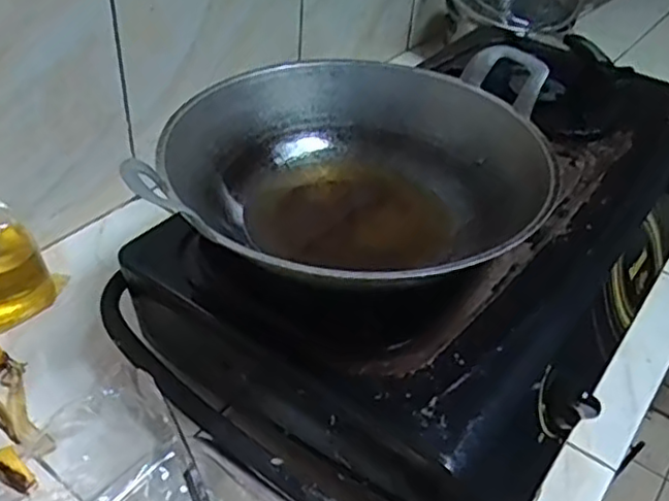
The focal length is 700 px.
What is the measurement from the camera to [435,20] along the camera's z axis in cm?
115.9

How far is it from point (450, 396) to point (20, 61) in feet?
1.601

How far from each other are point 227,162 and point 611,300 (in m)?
0.372

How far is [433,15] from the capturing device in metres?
1.153

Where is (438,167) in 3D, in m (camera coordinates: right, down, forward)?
(0.094, -0.075, 0.629)

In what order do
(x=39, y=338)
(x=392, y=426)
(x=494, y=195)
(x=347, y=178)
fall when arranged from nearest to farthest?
(x=392, y=426) → (x=494, y=195) → (x=347, y=178) → (x=39, y=338)

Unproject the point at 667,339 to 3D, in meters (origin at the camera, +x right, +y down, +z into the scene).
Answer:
(0.334, 0.090, 0.698)

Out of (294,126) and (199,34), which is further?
(199,34)

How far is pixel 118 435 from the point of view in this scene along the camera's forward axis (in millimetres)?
575

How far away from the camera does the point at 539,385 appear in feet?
1.763

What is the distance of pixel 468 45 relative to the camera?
0.998 metres

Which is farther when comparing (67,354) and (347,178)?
(67,354)

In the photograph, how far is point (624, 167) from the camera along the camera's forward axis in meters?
0.979

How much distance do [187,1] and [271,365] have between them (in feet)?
1.388

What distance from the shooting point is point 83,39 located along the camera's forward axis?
680 millimetres

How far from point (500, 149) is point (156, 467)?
375 millimetres

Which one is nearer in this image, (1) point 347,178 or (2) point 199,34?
(1) point 347,178

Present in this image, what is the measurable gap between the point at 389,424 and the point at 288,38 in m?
0.609

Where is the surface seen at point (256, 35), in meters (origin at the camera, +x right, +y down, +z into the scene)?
(-0.097, -0.267, 0.863)

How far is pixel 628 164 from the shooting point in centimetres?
97.6

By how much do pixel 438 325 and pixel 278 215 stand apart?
0.159 meters

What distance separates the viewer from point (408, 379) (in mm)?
502

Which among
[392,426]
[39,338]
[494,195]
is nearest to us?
[392,426]
